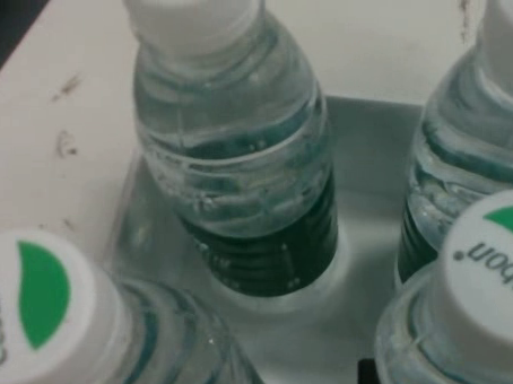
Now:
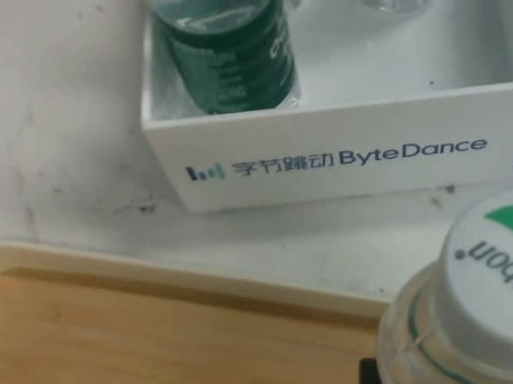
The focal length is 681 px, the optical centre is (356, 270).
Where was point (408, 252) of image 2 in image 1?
out of view
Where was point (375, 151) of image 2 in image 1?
out of view
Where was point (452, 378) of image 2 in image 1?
moved
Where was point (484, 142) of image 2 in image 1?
out of view
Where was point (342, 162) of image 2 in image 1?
out of view
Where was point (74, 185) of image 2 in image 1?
out of view
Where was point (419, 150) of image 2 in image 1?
out of view
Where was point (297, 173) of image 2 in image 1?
out of view
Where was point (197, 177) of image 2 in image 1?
out of view
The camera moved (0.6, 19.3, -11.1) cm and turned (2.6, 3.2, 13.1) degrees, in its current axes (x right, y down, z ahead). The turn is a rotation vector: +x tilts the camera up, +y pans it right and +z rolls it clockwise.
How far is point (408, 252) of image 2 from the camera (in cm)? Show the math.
Match in image 1: out of view, so can't triangulate
Depth by eye ~ 36.1 cm
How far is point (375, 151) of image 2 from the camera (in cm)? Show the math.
Match in image 1: out of view, so can't triangulate
Depth by eye ~ 34.0 cm
